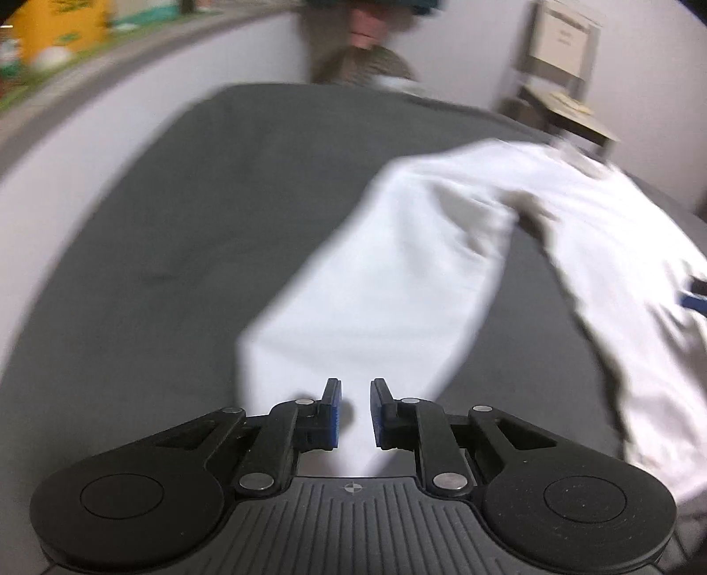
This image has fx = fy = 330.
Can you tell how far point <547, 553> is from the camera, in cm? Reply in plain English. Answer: The depth of point <547, 553> is 4 centimeters.
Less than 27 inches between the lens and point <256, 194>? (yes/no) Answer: Yes.
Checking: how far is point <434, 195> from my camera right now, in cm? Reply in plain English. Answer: The camera is separated from point <434, 195> by 30 centimeters.
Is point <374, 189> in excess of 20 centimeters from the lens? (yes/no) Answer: Yes.
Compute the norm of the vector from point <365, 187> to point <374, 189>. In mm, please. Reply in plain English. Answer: The estimated distance from point <374, 189> to point <365, 187> is 9 millimeters.
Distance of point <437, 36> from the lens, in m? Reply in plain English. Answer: From the lens, point <437, 36> is about 1.13 meters away.
